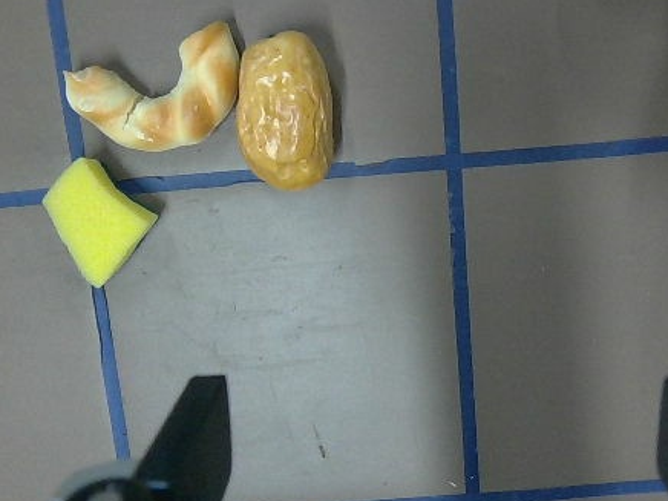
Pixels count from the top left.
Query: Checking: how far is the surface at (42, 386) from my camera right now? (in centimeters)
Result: Looks like 48.6 centimeters.
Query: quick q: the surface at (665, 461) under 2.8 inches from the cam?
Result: no
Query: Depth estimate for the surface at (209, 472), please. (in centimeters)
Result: Close to 12.4 centimeters.
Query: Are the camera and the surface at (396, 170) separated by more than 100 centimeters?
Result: no
